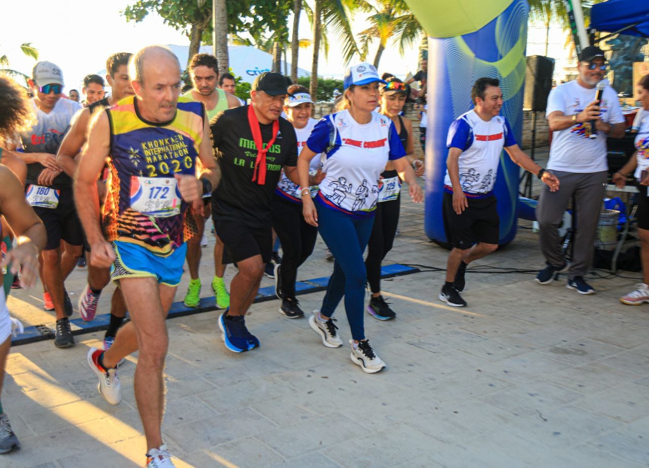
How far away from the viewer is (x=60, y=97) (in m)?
5.54

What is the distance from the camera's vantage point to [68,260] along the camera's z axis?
18.1 feet

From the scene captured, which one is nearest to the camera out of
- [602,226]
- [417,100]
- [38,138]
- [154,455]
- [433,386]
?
[154,455]

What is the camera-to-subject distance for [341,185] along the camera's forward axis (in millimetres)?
4758

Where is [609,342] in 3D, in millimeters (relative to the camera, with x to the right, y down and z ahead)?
(2195, 831, 5230)

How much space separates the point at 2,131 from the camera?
10.1 feet

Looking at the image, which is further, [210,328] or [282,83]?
[210,328]

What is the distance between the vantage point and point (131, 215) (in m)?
3.34

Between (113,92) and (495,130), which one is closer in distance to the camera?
(113,92)

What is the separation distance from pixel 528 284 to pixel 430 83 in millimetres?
2886

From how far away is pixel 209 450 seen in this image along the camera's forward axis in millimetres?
3477

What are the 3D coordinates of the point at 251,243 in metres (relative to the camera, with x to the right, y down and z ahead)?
(-0.52, 0.06, 4.83)

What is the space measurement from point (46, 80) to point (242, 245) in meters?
2.18

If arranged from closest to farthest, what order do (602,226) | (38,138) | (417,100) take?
(38,138), (602,226), (417,100)

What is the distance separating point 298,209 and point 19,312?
2611mm

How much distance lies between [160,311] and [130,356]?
1.72 metres

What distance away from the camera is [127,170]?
3.30 m

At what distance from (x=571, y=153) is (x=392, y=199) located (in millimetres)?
2064

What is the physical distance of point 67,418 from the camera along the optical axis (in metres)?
3.84

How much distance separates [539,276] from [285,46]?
2674 centimetres

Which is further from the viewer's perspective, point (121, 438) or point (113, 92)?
point (113, 92)

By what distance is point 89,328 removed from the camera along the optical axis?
5355 millimetres

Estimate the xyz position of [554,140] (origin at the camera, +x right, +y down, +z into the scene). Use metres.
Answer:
(2.33, -0.95, 6.89)
